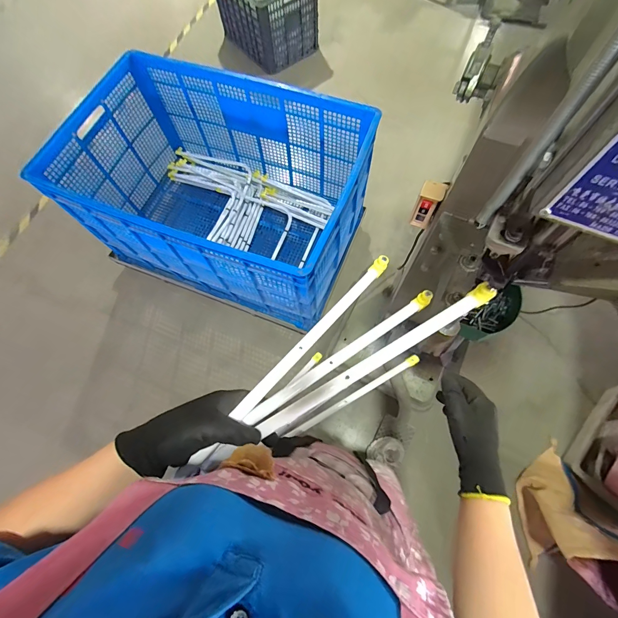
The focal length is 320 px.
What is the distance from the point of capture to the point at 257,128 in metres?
1.43

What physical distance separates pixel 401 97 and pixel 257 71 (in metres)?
0.98

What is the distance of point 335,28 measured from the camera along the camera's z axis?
2211 millimetres

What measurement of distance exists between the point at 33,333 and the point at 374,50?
99.93 inches

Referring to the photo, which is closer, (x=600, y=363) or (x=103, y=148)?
(x=103, y=148)

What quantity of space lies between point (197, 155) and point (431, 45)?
5.078 ft

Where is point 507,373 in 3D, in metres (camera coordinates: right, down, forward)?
(0.845, 0.276, 1.382)

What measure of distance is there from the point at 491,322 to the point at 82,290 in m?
1.93

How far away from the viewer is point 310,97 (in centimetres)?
114.6

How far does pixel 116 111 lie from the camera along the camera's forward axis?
124.2cm

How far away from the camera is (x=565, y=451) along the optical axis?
4.253 ft

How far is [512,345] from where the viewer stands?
141.1 cm

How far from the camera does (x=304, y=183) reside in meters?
1.54

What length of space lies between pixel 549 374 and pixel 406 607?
1.48m

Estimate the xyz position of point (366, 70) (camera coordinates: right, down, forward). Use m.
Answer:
(0.354, -1.463, 1.990)

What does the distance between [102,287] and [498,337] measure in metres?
2.02

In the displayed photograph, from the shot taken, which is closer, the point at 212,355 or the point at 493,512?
the point at 493,512

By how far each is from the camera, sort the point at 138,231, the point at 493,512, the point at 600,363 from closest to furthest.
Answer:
the point at 493,512
the point at 138,231
the point at 600,363

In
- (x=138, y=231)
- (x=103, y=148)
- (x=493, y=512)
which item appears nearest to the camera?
(x=493, y=512)

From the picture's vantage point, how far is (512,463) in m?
1.30

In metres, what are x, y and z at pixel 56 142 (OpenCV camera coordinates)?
(-0.855, -0.562, 1.096)

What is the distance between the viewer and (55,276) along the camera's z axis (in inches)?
67.28

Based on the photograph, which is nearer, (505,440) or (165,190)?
(505,440)
